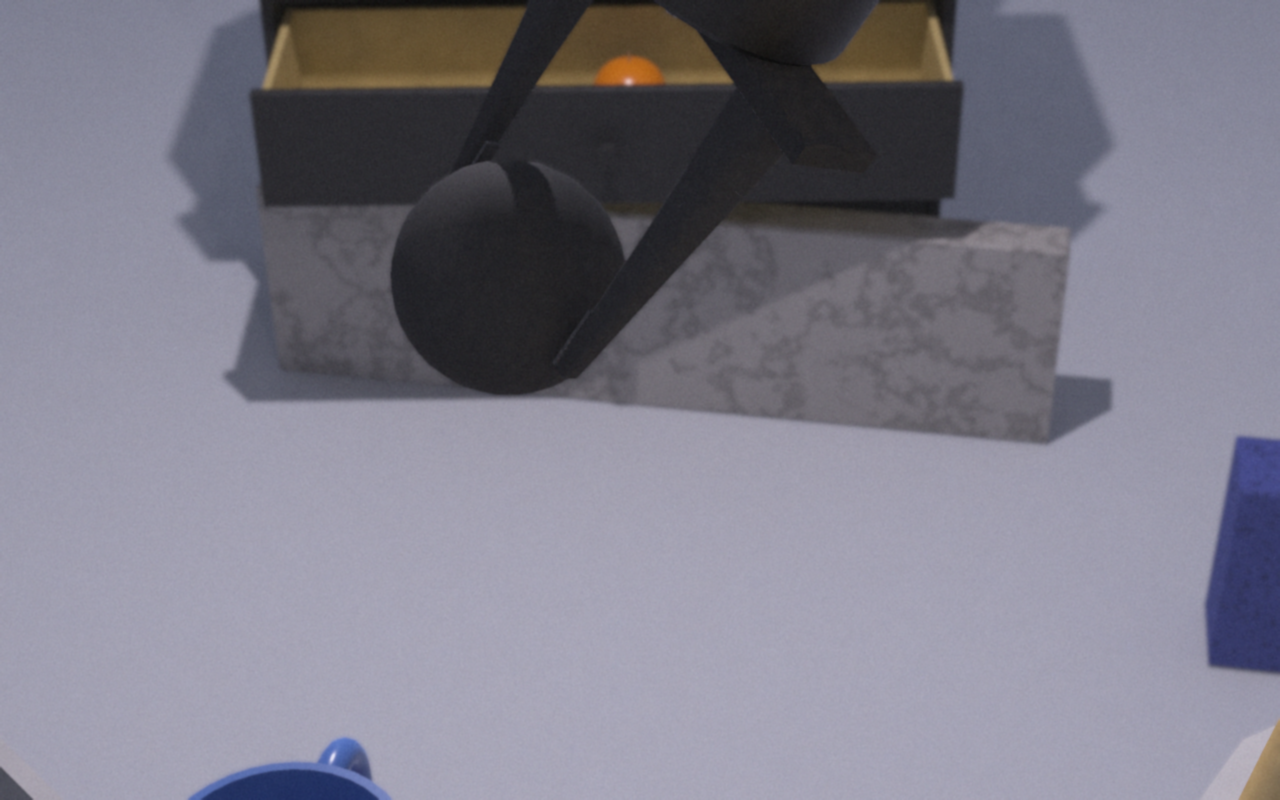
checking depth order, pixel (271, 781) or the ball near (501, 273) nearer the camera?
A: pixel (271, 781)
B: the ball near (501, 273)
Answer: B
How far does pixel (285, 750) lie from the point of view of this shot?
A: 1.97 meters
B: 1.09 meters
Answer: A
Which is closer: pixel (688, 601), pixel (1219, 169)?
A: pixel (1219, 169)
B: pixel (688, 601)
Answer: B
